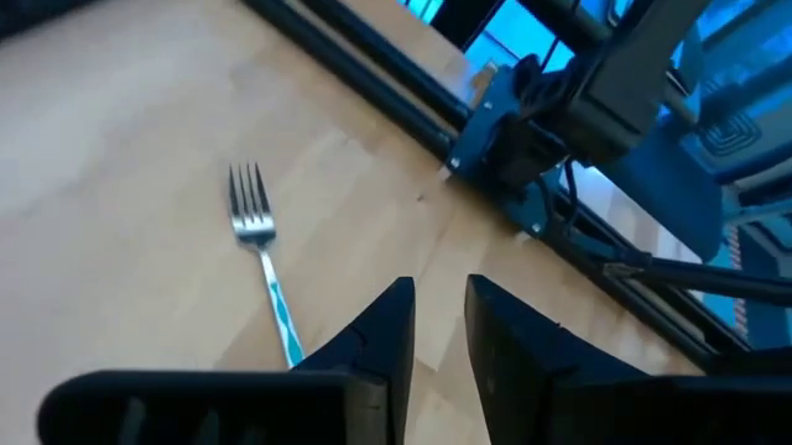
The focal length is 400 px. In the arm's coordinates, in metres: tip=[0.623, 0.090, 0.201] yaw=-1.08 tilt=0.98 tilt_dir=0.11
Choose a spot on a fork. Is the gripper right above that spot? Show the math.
Fork: at (251, 216)
Where the gripper would land: (274, 391)
Error right in the image ~ -0.036 m
Error up in the image ~ 0.118 m
Image right, in the arm's axes = (cos(yaw), sin(yaw)) = (cos(-1.08), sin(-1.08)) = (0.471, -0.882)
Image up, in the arm's axes = (-sin(yaw), cos(yaw)) = (0.882, 0.471)
Move = error right * image right + error up * image up = -0.036 * (0.471, -0.882) + 0.118 * (0.882, 0.471) = (0.087, 0.087) m
New position = tip + move = (0.623, 0.090) + (0.087, 0.087) = (0.710, 0.177) m
Length of the move = sqrt(0.087**2 + 0.087**2) = 0.123 m
Lined up (within 0.02 m)? 0.123 >= 0.02, so no
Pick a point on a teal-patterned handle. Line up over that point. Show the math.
Teal-patterned handle: at (292, 347)
Where the gripper would land: (274, 391)
Error right in the image ~ 0.008 m
Error up in the image ~ 0.028 m
Image right, in the arm's axes = (cos(yaw), sin(yaw)) = (cos(-1.08), sin(-1.08)) = (0.471, -0.882)
Image up, in the arm's axes = (-sin(yaw), cos(yaw)) = (0.882, 0.471)
Move = error right * image right + error up * image up = 0.008 * (0.471, -0.882) + 0.028 * (0.882, 0.471) = (0.028, 0.006) m
New position = tip + move = (0.623, 0.090) + (0.028, 0.006) = (0.651, 0.096) m
Length of the move = sqrt(0.028**2 + 0.006**2) = 0.029 m
Lined up before the move (within 0.02 m)? 0.029 >= 0.02, so no
